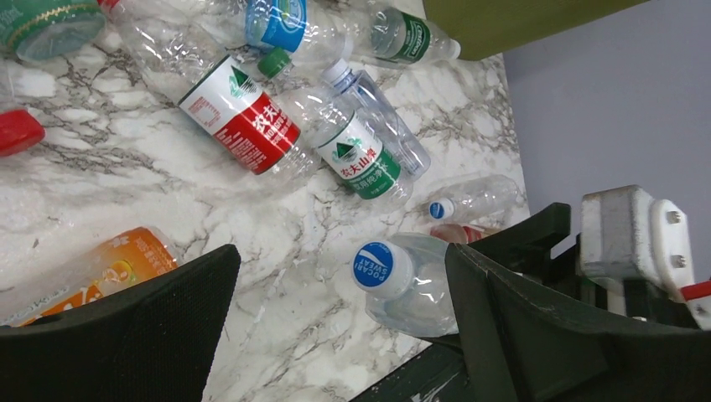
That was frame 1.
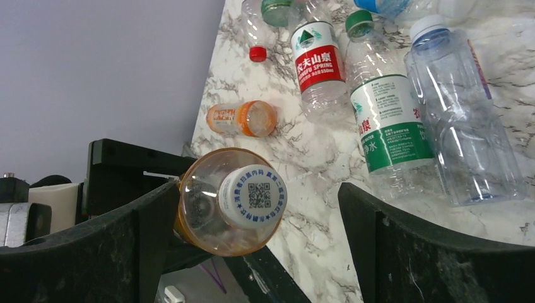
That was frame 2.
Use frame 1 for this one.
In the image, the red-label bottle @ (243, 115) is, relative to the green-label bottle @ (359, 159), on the left.
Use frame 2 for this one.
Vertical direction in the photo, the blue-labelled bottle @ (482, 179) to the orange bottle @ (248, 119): up.
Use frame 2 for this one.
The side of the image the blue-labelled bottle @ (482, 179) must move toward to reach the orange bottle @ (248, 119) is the left.
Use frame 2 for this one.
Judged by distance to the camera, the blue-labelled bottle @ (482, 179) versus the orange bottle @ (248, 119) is closer.
